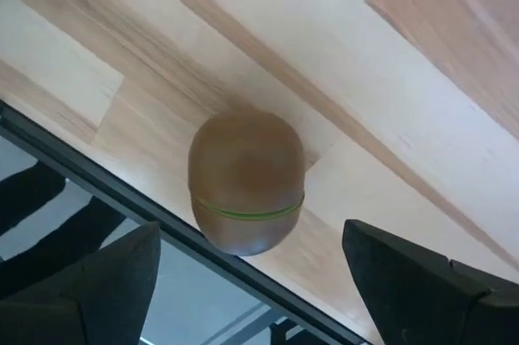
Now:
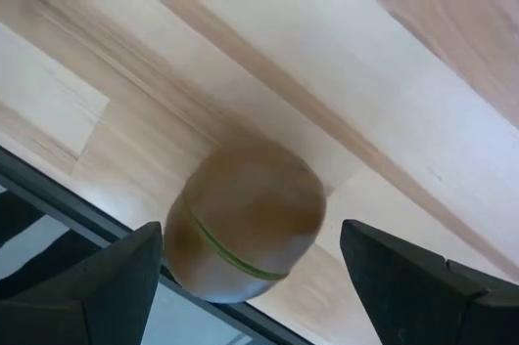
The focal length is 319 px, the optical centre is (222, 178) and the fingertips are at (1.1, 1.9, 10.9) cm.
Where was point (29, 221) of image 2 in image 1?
[50, 196]
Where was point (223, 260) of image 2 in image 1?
[231, 219]
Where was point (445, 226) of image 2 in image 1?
[418, 192]
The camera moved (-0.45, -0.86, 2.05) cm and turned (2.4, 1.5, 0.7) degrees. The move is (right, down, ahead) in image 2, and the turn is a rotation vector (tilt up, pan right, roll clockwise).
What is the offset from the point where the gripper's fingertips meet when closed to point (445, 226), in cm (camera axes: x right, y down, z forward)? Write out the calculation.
Match in image 1: (418, 192)
Lens distortion: small
With the camera's turn undone = (418, 192) rotated by (-2.4, -1.5, -0.7) degrees = (407, 203)
Shift in x = 407 - 445 = -38 px
Pixels from centre = 407 - 222 = 185 px
Depth = (focal length × move right - pixels from centre × move ahead) / shift = (319 × (-0.45) - 185 × 2.05) / (-38) = (-143.55 - 379.25) / (-38) = -522.8 / (-38) = 13.8 cm
Right of the camera ≈ 9.8 cm
Down from the camera ≈ 2.1 cm
From the fingertips = (right, down, depth) - fingertips = (9.8, 2.1, 13.8) - (1.1, 1.9, 10.9) = (8.7, 0.2, 2.9) cm
Between the fingers? no
